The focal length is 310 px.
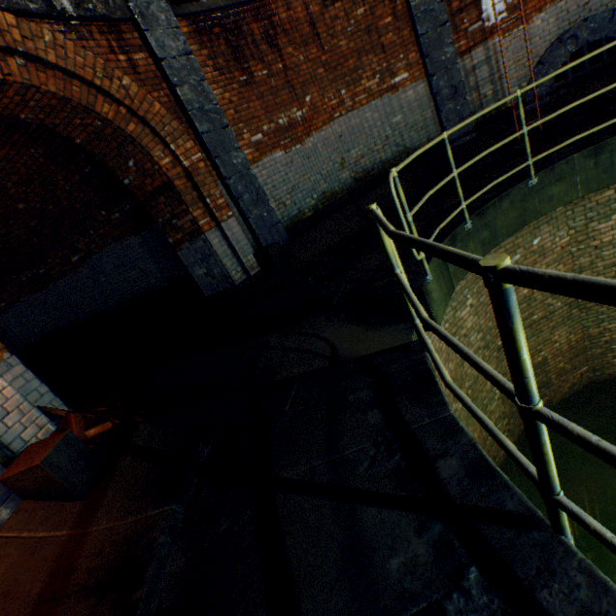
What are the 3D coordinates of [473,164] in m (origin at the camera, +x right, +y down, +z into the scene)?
(3.57, -3.09, 6.67)

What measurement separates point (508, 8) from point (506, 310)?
9378 millimetres

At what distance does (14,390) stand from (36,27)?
434 centimetres

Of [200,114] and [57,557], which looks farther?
[200,114]

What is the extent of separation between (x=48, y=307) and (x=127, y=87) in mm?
8129

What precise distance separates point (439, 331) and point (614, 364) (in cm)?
796

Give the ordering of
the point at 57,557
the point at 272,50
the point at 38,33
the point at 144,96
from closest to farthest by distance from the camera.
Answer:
the point at 57,557, the point at 38,33, the point at 144,96, the point at 272,50

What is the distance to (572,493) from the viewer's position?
8141mm

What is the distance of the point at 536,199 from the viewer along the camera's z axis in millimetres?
4918

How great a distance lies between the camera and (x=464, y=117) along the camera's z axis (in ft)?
24.1

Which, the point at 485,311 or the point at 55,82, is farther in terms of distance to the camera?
the point at 485,311

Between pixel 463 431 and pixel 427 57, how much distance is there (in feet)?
27.1

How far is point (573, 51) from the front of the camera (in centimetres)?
655

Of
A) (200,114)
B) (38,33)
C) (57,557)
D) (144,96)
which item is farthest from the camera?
(200,114)

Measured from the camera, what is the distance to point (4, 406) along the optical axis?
8.67 feet

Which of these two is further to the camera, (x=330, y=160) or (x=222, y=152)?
(x=330, y=160)

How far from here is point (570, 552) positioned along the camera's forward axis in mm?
1178

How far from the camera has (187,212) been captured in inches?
213

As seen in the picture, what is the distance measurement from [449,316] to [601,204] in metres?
3.38

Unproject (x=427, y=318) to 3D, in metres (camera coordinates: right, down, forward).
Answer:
(0.62, 0.05, 1.62)

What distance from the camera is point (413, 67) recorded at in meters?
7.06

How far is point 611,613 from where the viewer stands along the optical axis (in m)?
1.02

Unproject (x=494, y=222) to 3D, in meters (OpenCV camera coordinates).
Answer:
(2.86, -1.31, 4.77)
